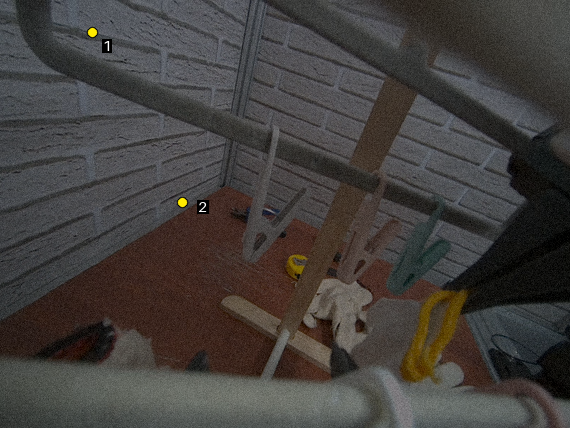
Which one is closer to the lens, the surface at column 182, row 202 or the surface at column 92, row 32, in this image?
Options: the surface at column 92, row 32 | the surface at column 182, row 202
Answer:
the surface at column 92, row 32
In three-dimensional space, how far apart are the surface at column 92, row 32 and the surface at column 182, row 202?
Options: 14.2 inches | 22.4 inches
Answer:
14.2 inches
